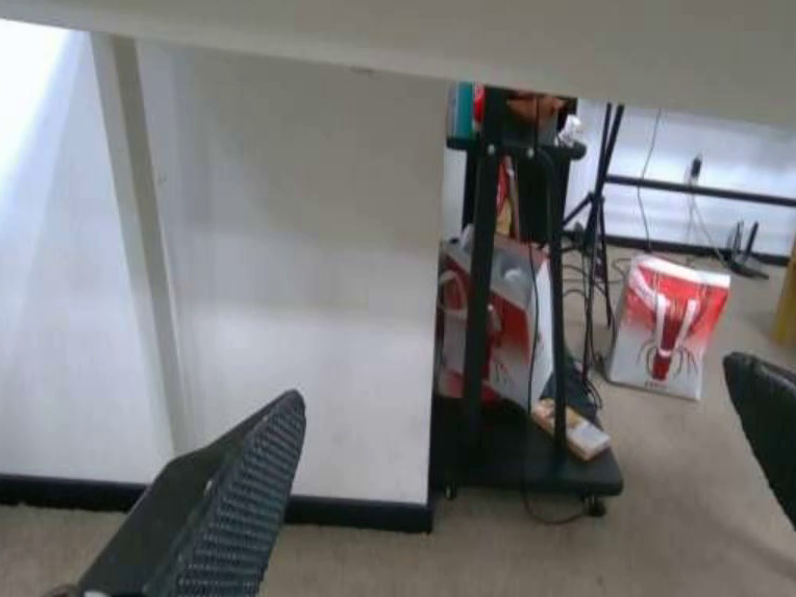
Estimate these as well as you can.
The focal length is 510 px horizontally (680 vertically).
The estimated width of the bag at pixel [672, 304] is 0.9 feet.
